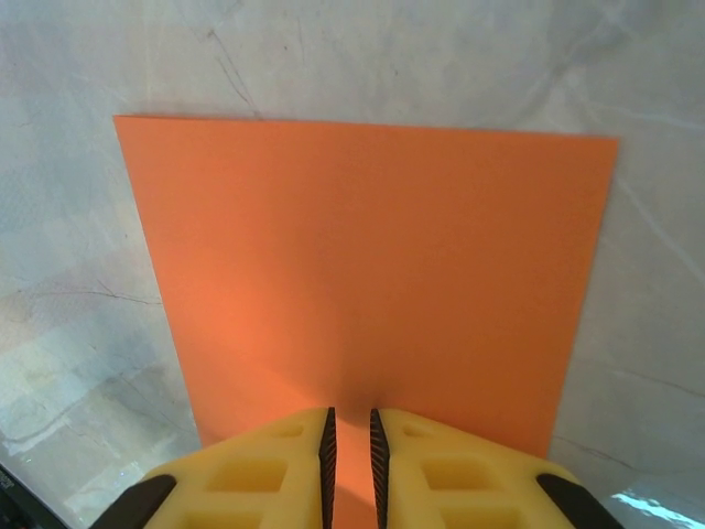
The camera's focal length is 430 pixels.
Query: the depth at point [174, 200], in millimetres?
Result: roughly 96 millimetres
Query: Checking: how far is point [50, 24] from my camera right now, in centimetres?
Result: roughly 9.7 centimetres
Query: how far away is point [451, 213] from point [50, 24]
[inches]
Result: roughly 3.9 inches
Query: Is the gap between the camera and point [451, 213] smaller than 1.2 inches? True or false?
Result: false
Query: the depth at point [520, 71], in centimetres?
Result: roughly 5.2 centimetres
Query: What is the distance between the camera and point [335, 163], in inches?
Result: roughly 2.8 inches
